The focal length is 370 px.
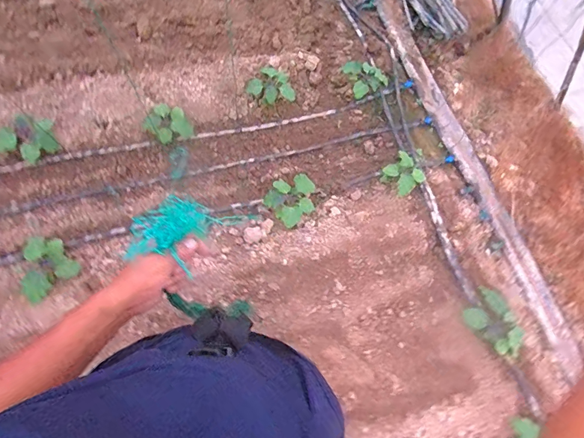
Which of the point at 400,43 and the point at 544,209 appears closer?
the point at 544,209

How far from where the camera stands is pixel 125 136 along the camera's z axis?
1.779m

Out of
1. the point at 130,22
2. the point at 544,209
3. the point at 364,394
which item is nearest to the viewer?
the point at 364,394

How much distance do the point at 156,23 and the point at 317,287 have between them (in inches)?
61.35

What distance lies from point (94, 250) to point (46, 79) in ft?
3.217

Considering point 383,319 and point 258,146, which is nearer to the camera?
point 383,319

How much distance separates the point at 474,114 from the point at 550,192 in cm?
51.0

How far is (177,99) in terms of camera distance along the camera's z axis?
172.0 cm

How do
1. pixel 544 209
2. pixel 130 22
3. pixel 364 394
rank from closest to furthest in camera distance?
pixel 364 394 → pixel 544 209 → pixel 130 22

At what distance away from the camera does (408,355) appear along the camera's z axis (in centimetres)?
150.7

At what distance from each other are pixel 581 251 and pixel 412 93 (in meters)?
1.034

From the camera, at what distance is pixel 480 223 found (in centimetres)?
169.0

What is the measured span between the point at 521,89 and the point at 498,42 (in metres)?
0.276

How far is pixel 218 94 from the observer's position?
69.86 inches

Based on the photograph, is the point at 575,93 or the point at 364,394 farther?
the point at 575,93

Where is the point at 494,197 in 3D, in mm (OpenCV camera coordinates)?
(936, -101, 1751)

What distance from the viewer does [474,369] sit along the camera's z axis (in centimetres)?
142.8

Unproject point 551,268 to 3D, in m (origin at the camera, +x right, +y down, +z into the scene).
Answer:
(1.142, 0.216, 1.677)

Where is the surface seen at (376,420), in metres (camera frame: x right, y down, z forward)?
(0.311, 0.742, 1.386)

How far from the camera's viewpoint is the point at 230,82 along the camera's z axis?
5.874 feet

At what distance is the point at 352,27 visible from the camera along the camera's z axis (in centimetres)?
195.2

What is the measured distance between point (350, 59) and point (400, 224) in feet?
2.887

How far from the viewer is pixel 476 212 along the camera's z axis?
5.596 feet
